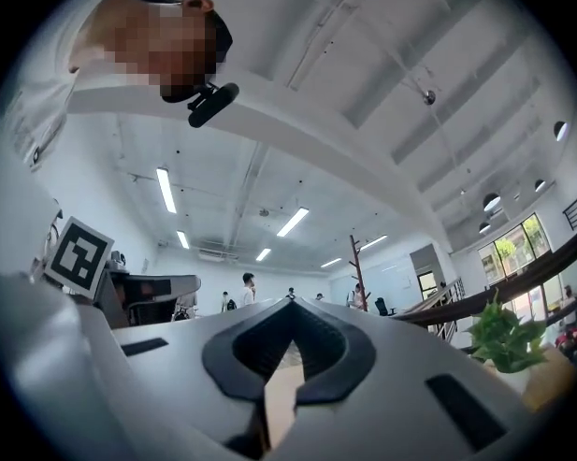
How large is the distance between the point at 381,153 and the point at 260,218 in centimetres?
350.4

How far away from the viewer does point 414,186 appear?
9.906 ft

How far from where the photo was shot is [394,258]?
14.583 ft

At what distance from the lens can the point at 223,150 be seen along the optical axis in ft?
7.215

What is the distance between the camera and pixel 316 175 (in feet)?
9.802

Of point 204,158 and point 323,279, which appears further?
point 323,279

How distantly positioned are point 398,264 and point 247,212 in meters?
5.425

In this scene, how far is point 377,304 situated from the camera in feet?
14.083

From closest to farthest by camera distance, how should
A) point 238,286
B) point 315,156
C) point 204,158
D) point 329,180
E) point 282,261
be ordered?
point 315,156, point 204,158, point 329,180, point 238,286, point 282,261

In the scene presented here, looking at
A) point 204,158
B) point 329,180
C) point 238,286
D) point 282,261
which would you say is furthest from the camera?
point 282,261

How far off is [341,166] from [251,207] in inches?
119.87

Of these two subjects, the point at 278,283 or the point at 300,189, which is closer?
the point at 300,189

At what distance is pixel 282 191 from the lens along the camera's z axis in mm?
3359

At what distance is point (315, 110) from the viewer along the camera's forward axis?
53.55 inches

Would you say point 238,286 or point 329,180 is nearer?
point 329,180

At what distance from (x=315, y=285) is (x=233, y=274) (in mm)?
3845

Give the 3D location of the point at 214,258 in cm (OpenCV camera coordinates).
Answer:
(-281.6, 106.9, 502.5)

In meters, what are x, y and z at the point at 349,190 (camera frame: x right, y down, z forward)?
(1.552, -1.032, 3.379)

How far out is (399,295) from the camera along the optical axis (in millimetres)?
3909

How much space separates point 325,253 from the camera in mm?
6931

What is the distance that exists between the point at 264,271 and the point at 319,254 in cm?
288.3

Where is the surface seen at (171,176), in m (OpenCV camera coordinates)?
(-2.532, -1.167, 2.467)

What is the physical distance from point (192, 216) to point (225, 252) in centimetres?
202.0
